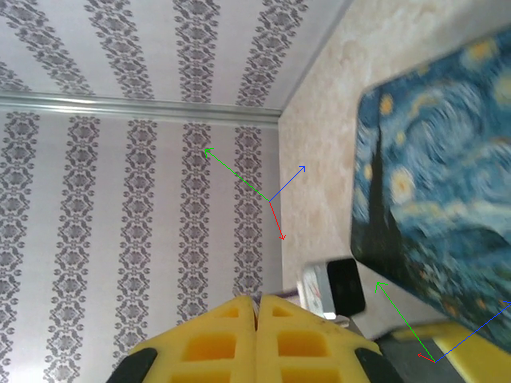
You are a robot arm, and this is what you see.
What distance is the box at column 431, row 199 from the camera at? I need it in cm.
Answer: 16 centimeters
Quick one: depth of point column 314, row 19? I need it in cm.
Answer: 50 centimeters
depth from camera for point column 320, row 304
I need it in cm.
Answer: 21 centimeters
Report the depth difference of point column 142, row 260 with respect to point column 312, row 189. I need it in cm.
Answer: 18 centimeters
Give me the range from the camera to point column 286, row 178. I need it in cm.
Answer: 70 centimeters
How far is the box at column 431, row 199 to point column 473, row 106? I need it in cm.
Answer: 5 centimeters
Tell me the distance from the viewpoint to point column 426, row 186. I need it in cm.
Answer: 16 centimeters
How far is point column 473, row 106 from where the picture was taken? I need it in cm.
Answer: 14 centimeters
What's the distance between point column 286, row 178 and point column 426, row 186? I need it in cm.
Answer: 54 centimeters
